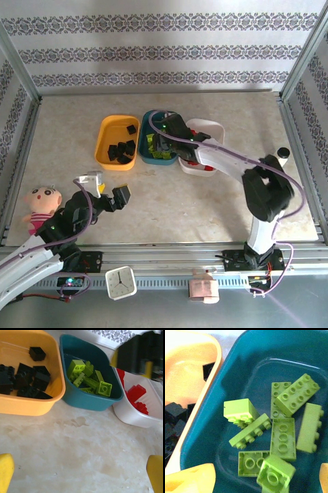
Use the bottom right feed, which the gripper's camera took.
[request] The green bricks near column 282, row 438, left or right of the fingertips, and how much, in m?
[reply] Relative to the jaws, the side-to-side position of the green bricks near column 282, row 438 is 0.022m right.
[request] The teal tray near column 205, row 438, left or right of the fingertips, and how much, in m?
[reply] Relative to the jaws, the side-to-side position of the teal tray near column 205, row 438 is 0.084m left.
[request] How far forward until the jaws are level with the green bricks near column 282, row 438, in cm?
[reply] The remaining forward travel before the fingers are even with the green bricks near column 282, row 438 is 9.3cm.
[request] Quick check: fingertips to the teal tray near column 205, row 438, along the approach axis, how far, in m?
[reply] The fingertips would draw even with the teal tray near column 205, row 438 after a forward move of 0.092m.
